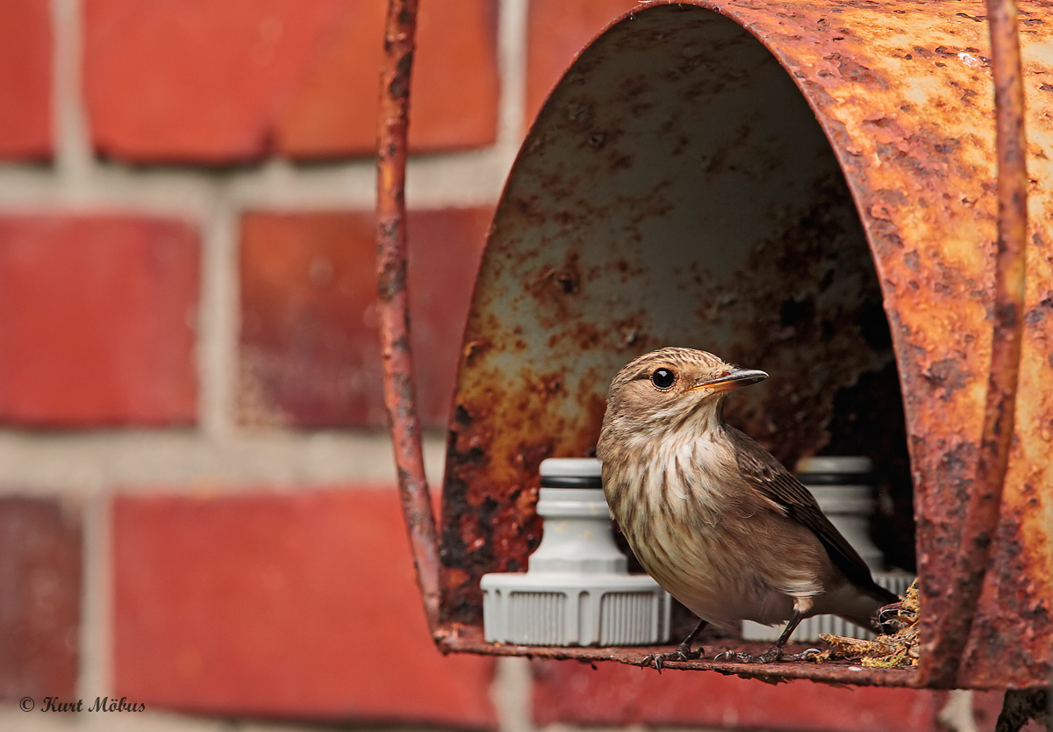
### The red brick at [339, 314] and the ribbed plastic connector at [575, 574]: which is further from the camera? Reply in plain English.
The red brick is farther.

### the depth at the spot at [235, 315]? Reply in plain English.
About 63.2 cm from the camera.

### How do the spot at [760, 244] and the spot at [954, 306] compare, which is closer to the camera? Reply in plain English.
The spot at [954, 306], I think.

